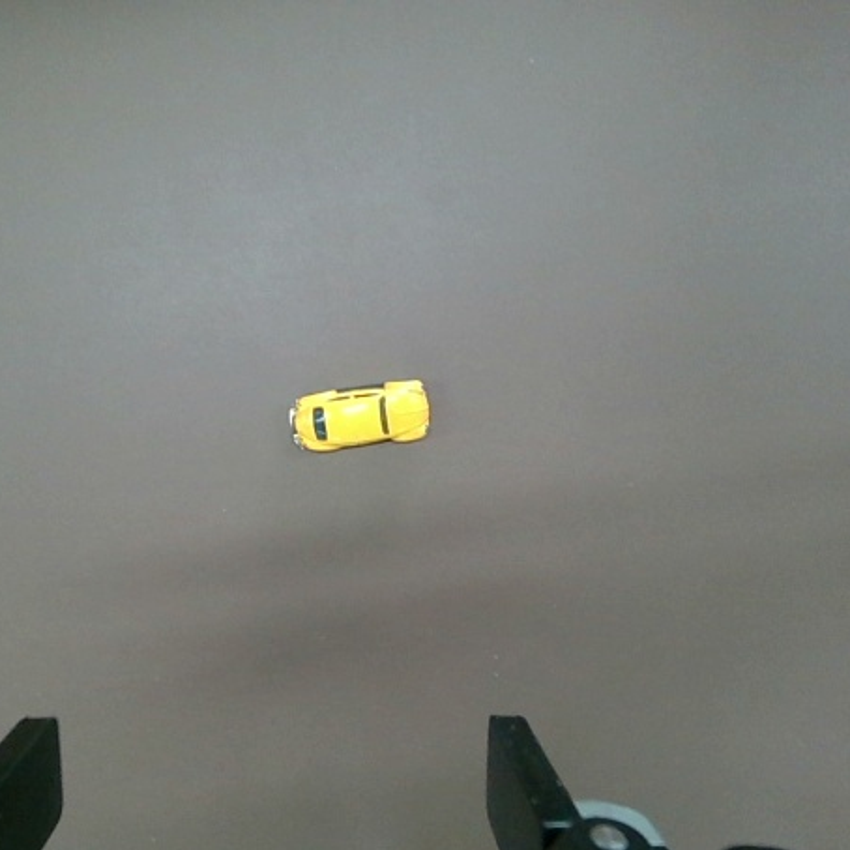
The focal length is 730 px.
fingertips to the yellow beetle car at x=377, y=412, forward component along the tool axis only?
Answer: 40.3 cm
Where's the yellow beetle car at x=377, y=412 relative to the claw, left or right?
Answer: Right
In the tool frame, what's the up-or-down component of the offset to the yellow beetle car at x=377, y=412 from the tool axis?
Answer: 6.2 cm up
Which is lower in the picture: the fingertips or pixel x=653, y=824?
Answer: Pixel x=653, y=824
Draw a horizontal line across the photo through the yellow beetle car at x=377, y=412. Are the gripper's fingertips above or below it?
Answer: Below
